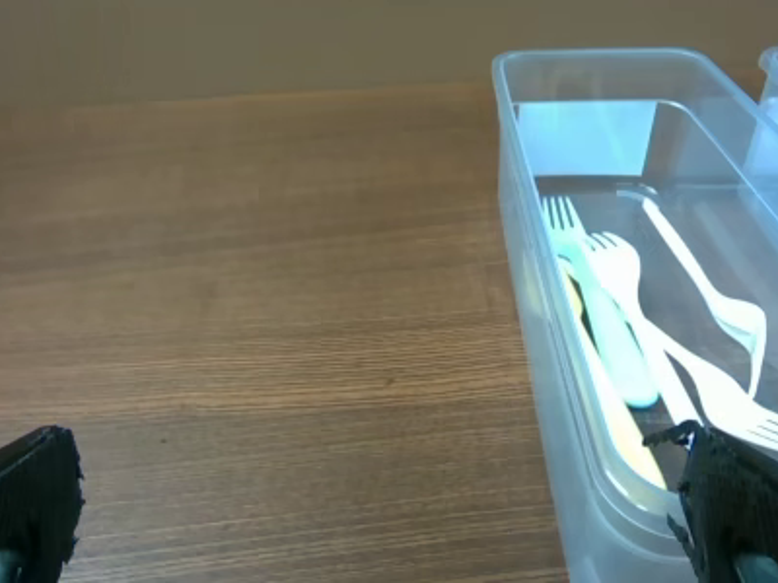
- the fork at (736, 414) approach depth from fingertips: 6.0 in
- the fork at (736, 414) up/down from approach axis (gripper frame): down: 5.1 in
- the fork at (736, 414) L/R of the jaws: right
